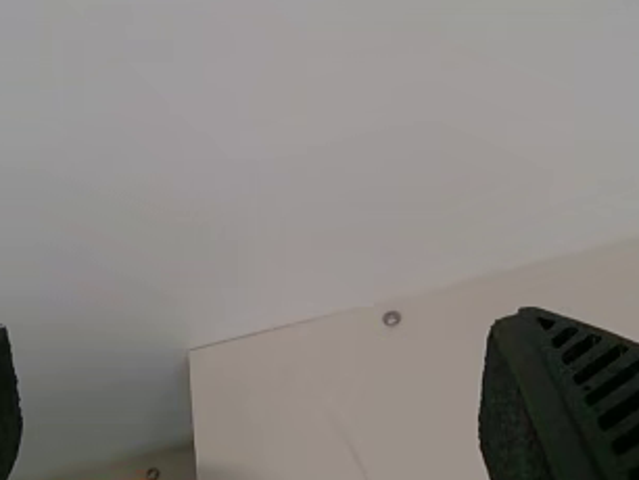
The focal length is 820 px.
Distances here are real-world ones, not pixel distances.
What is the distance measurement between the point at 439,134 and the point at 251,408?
25.5cm

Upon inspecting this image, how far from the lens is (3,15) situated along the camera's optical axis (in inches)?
18.10

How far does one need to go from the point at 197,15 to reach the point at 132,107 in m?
0.075

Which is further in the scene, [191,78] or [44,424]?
[44,424]

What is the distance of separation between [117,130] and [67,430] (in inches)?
13.06

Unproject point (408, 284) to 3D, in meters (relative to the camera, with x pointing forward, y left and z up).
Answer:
(0.669, -0.072, -0.037)

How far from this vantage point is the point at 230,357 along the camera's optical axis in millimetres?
672

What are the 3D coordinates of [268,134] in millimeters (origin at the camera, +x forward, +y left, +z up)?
(544, 34, 70)

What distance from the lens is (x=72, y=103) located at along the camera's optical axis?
50.5 centimetres

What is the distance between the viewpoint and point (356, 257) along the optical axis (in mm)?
637

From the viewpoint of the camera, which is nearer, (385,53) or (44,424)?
(385,53)

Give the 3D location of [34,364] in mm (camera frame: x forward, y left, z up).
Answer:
(664, 235, -102)

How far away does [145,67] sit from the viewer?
497mm

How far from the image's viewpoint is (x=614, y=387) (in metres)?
0.099

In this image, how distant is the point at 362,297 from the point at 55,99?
0.293 m

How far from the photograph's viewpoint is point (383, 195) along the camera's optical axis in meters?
0.597

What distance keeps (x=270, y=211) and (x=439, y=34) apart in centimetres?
17.3

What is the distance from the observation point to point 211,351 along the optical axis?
68.1 centimetres

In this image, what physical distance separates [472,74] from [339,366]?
0.819 ft

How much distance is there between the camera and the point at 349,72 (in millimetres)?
521
